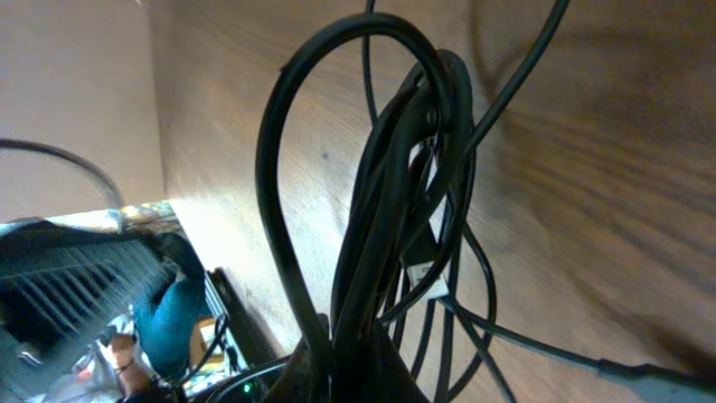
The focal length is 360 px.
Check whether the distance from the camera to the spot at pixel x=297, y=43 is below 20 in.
yes
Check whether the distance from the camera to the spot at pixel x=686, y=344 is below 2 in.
no
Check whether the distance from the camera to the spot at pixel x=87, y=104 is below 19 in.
no
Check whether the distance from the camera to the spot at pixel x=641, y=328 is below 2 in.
no
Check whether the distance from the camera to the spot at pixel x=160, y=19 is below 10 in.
no
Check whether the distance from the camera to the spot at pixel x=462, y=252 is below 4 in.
no
